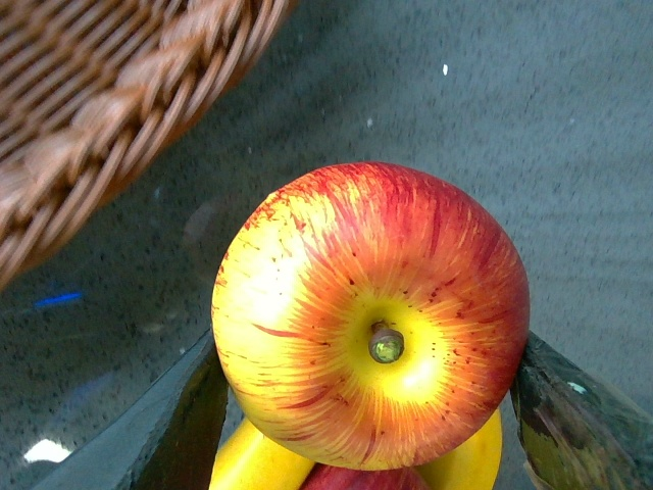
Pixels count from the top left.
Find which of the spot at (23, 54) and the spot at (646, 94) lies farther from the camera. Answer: The spot at (646, 94).
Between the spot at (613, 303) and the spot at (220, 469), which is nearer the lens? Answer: The spot at (220, 469).
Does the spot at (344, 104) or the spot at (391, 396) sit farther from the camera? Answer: The spot at (344, 104).
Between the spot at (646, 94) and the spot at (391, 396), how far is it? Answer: Around 349 millimeters.
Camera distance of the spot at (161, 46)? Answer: Around 153 millimeters.
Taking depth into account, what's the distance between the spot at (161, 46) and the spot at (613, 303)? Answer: Around 344 millimeters.
